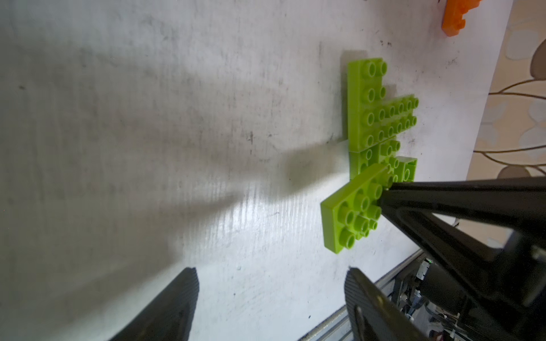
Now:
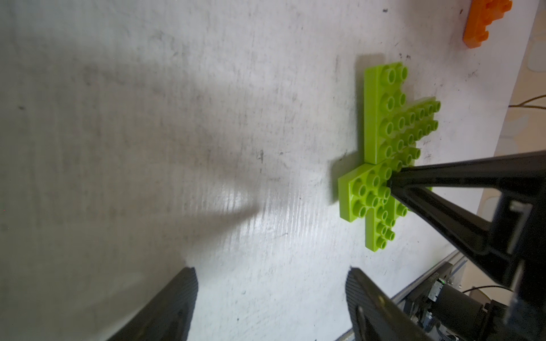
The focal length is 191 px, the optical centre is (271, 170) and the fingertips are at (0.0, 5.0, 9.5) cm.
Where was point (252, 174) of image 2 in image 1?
[242, 154]
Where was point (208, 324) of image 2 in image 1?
[206, 298]
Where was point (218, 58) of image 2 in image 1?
[206, 43]
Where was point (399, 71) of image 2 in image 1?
[379, 66]
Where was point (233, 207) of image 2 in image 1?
[226, 186]
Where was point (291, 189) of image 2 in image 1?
[281, 170]
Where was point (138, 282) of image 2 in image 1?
[139, 256]
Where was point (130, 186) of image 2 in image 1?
[127, 164]
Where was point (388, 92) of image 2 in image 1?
[369, 84]
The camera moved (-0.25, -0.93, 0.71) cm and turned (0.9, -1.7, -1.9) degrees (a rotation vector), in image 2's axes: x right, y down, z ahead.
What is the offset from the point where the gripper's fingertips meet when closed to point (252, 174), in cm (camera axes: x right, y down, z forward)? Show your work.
Same point in image 1: (242, 154)
Lens distortion: small, but non-square pixels can throw off triangulation
Depth by eye ≈ 10.8 cm
Right of the camera = (x - centre x) × depth / focal length = (252 - 271) × 10.8 / 191 = -1.1 cm
Down from the camera = (y - centre y) × depth / focal length = (174 - 170) × 10.8 / 191 = 0.2 cm
Offset = (right, down, depth) - fingertips = (-1.1, 0.2, 10.8) - (0.0, 5.0, 9.5) = (-1.1, -4.8, 1.3) cm
Between the fingers? no
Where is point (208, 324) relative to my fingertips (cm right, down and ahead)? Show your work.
Same point in image 1: (206, 298)
Lens distortion: small
Without the rotation = (206, 298) rotated by (-0.9, 1.7, 1.9) degrees = (207, 299)
Disparity in y = 299 - 324 = -25 px
Pixels from centre = 299 - 170 = 129 px
Depth = (focal length × move down - pixels from centre × move ahead) / disparity = (191 × (-0.93) - 129 × 0.71) / (-25) = (-177.63 - 91.59) / (-25) = -269.22 / (-25) = 10.8 cm
Right of the camera ≈ -3.6 cm
Down from the camera ≈ 8.2 cm
Offset = (right, down, depth) - fingertips = (-3.6, 8.2, 10.8) - (0.0, 5.0, 9.5) = (-3.6, 3.2, 1.3) cm
Between the fingers? no
